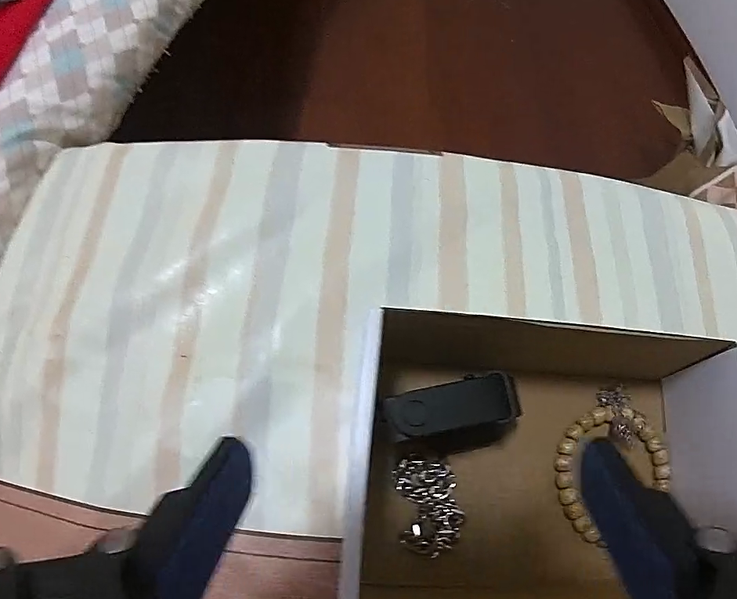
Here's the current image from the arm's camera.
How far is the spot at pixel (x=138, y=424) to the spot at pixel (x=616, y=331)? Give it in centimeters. 23.0cm
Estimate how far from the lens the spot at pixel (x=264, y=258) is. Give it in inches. 10.1in
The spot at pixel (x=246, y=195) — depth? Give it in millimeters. 272mm
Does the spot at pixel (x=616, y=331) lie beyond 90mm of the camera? Yep
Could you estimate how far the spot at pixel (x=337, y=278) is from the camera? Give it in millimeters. 254mm
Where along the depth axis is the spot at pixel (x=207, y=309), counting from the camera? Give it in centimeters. 24.5cm
